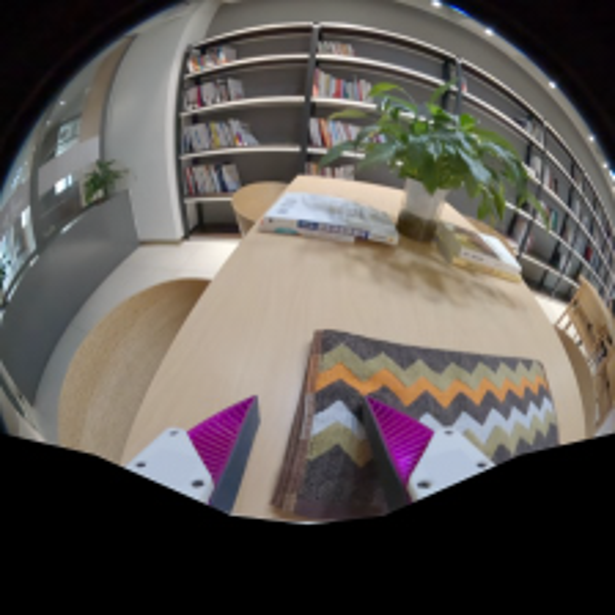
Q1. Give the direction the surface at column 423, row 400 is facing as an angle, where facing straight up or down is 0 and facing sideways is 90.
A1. 1°

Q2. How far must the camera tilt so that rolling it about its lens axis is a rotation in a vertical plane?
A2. 42°

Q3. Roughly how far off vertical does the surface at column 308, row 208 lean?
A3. 88°

